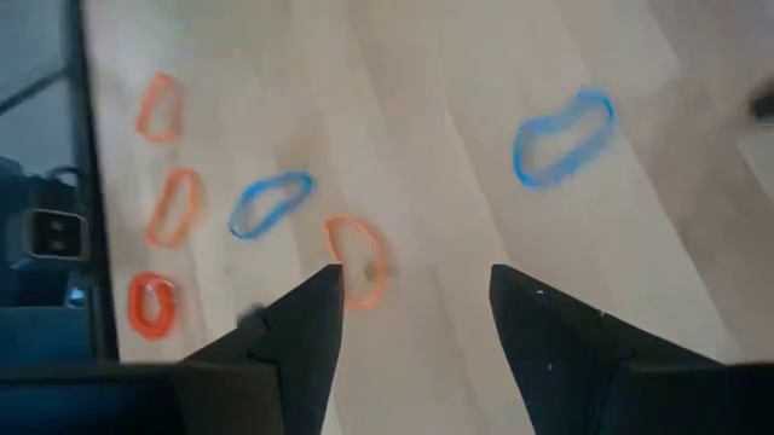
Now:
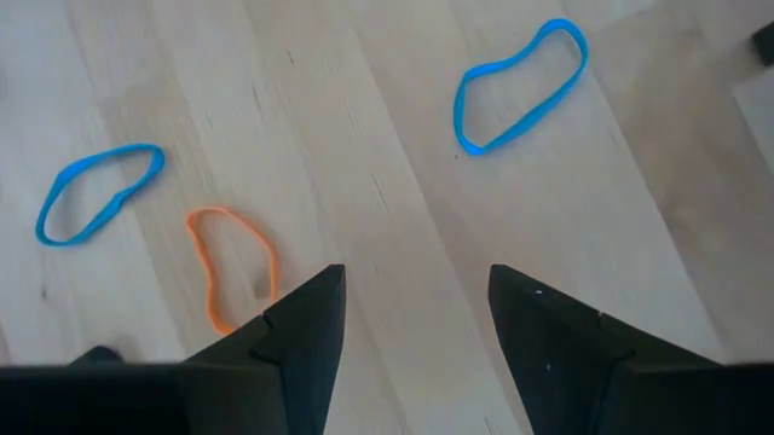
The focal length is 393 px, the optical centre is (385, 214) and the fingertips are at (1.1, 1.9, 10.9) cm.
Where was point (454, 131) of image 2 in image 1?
[513, 167]
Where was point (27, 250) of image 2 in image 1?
[221, 240]
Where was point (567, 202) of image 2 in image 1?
[600, 222]
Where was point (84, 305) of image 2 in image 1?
[252, 278]
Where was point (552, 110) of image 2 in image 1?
[588, 153]
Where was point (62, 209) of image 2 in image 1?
[244, 214]
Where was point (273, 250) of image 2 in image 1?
[381, 248]
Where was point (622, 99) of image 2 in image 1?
[644, 147]
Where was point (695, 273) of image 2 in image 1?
[709, 283]
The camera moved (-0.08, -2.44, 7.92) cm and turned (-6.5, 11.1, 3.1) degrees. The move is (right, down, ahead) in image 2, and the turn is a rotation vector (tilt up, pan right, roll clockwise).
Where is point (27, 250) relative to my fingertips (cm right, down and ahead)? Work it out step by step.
In image 1: (221, 240)
Lens distortion: small
Corrected for the turn = (221, 240) rotated by (6.5, -11.1, -3.1) degrees = (124, 208)
Parallax in x = 124 - 27 = 97 px
Pixels from centre = 124 - 385 = -261 px
Depth = (focal length * move right - pixels from centre * move ahead) / parallax = (393 * (-0.08) - (-261) * 7.92) / 97 = (-31.44 - (-2067.12)) / 97 = 2035.68 / 97 = 21.0 cm
Right of the camera ≈ -19.4 cm
Down from the camera ≈ 2.0 cm
From the fingertips = (right, down, depth) - fingertips = (-19.4, 2.0, 21.0) - (1.1, 1.9, 10.9) = (-20.5, 0.1, 10.1) cm
Between the fingers? no
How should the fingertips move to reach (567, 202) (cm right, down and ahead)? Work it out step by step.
In image 1: (600, 222)
Lens distortion: small
Corrected for the turn = (600, 222) rotated by (6.5, -11.1, -3.1) degrees = (509, 170)
Parallax in x = 509 - 567 = -58 px
Pixels from centre = 509 - 385 = 124 px
Depth = (focal length * move right - pixels from centre * move ahead) / parallax = (393 * (-0.08) - 124 * 7.92) / (-58) = (-31.44 - 982.08) / (-58) = -1013.52 / (-58) = 17.5 cm
Right of the camera = (x - centre x) * depth / focal length = (567 - 385) * 17.5 / 393 = 8.1 cm
Down from the camera = (y - centre y) * depth / focal length = (202 - 214) * 17.5 / 393 = -0.5 cm
From the fingertips = (right, down, depth) - fingertips = (8.1, -0.5, 17.5) - (1.1, 1.9, 10.9) = (7.0, -2.4, 6.6) cm
Between the fingers? no
